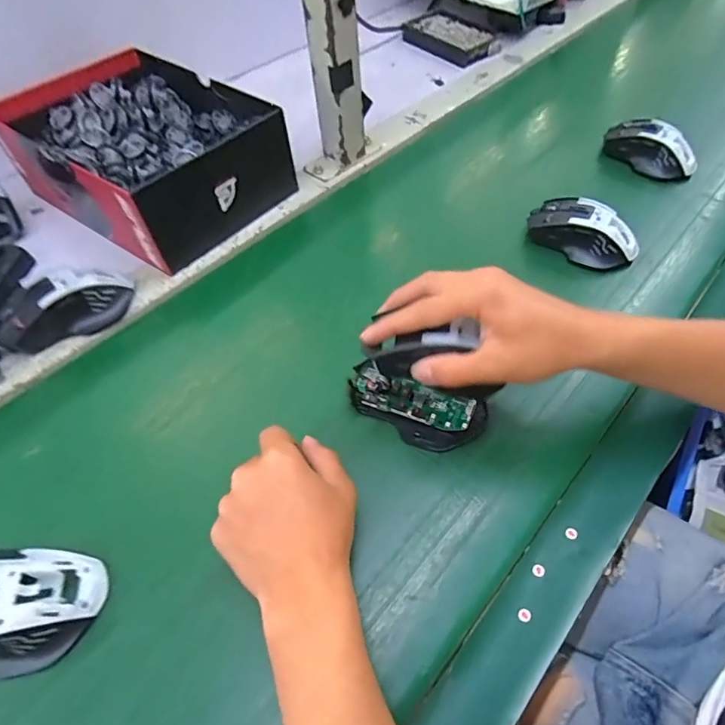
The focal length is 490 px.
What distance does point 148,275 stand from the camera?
20.88 inches

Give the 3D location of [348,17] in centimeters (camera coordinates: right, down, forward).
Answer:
(-0.7, -32.9, 52.8)

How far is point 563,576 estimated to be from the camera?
12.11 inches

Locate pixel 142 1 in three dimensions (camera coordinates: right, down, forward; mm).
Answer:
(-274, -456, 739)

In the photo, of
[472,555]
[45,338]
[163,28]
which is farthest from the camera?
[163,28]

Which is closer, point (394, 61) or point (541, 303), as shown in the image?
point (541, 303)

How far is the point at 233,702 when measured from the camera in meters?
0.290

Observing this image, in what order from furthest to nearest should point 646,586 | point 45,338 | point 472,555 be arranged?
point 45,338 > point 646,586 > point 472,555

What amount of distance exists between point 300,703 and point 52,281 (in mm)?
415

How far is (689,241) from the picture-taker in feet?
1.693

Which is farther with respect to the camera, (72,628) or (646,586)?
(646,586)

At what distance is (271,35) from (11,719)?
80.7 centimetres

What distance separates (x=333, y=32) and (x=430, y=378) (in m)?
0.391

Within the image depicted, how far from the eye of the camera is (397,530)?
34.1 centimetres

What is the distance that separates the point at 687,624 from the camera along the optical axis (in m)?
0.378

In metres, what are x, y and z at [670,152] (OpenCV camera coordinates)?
(0.373, -0.247, 0.581)

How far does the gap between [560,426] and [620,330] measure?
0.367 ft

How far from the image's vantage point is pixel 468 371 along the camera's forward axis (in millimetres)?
317

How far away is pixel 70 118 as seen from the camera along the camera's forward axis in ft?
1.892

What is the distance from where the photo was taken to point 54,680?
0.988ft

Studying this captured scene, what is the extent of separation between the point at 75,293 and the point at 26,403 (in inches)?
4.01

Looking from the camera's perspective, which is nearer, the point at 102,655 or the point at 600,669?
the point at 102,655

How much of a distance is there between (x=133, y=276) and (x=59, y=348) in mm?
103
